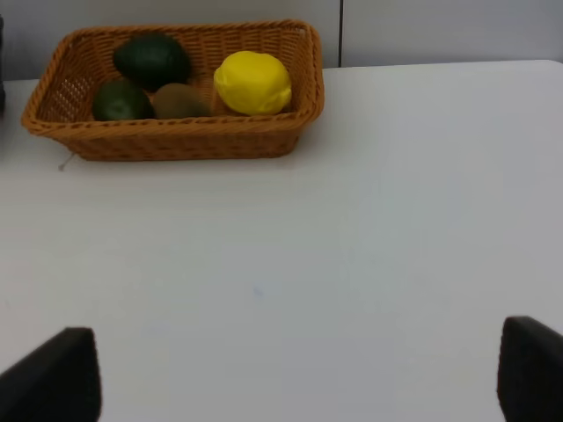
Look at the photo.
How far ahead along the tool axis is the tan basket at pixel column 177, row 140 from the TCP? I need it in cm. 41.8
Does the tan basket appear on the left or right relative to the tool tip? left
